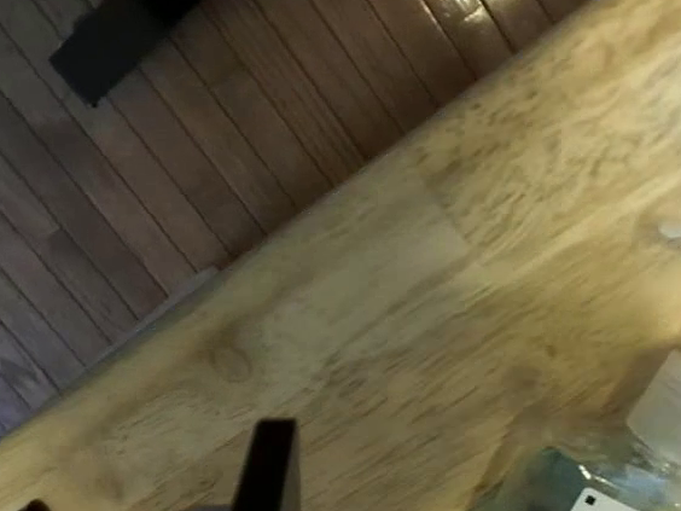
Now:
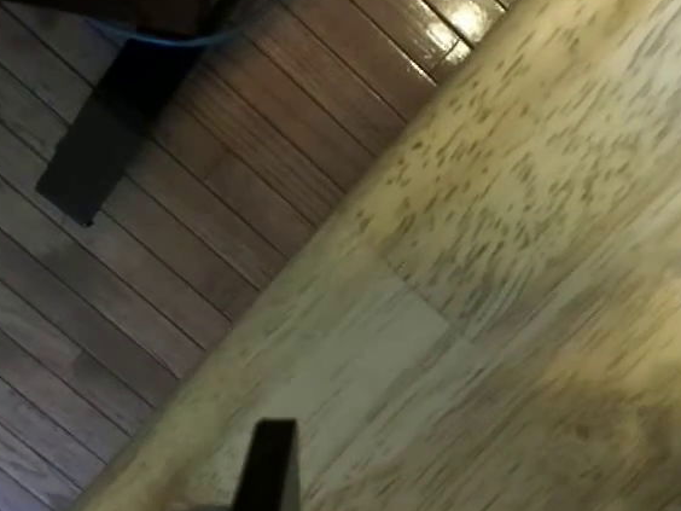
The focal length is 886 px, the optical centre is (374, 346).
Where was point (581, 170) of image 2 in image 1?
[594, 152]
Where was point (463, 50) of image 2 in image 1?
[482, 15]
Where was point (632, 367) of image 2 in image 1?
[598, 308]
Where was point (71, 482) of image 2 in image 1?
[26, 352]
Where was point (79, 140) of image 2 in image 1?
[98, 23]
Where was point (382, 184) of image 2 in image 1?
[441, 130]
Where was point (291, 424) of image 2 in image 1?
on the gripper
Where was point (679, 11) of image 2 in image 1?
out of view
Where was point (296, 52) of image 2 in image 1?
out of view
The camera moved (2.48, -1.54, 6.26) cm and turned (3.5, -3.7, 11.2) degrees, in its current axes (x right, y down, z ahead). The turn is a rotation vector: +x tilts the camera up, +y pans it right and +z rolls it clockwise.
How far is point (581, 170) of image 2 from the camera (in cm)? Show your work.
In image 1: (594, 152)
Lens distortion: small
Without the rotation = (594, 152) rotated by (-3.5, 3.7, -11.2) degrees = (615, 160)
Disparity in x = 615 - 581 = 34 px
Pixels from centre = 615 - 374 = 241 px
Depth = (focal length × move right - pixels from centre × move ahead) / disparity = (886 × 2.48 - 241 × 6.26) / 34 = (2197.28 - 1508.66) / 34 = 688.62 / 34 = 20.3 cm
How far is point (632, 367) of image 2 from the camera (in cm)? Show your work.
In image 1: (598, 308)
Lens distortion: small
Without the rotation = (598, 308) rotated by (-3.5, 3.7, -11.2) degrees = (652, 313)
Disparity in y = 313 - 367 = -54 px
Pixels from centre = 313 - 346 = -33 px
Depth = (focal length × move down - pixels from centre × move ahead) / disparity = (886 × (-1.54) - (-33) × 6.26) / (-54) = (-1364.44 - (-206.58)) / (-54) = -1157.86 / (-54) = 21.4 cm
